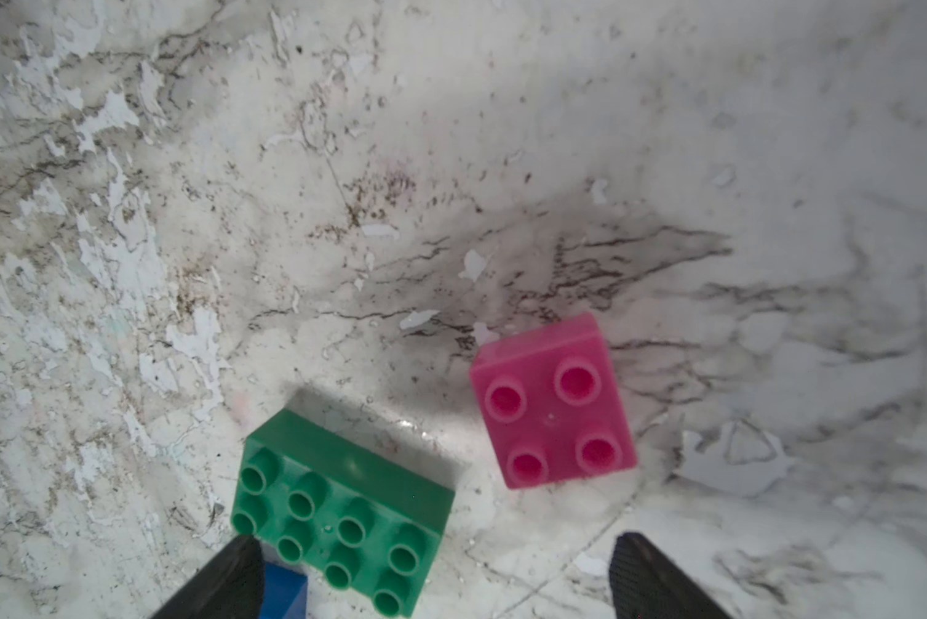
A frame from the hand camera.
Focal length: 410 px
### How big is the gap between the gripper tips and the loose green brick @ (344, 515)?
That's about 3.1 cm.

